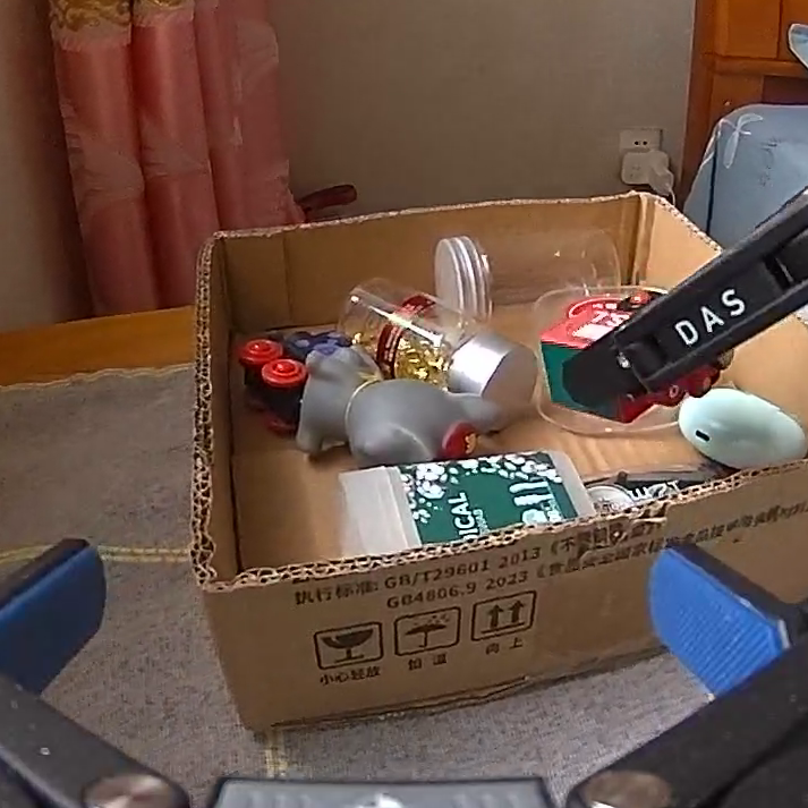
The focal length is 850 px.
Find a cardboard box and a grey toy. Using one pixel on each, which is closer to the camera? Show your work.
Cardboard box: at (315, 634), depth ≈ 23.6 cm
Grey toy: at (390, 424), depth ≈ 30.8 cm
Comparison: 23.6 < 30.8
Closer to the camera: cardboard box
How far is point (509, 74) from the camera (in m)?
1.384
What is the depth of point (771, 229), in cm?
16.8
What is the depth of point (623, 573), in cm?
25.2
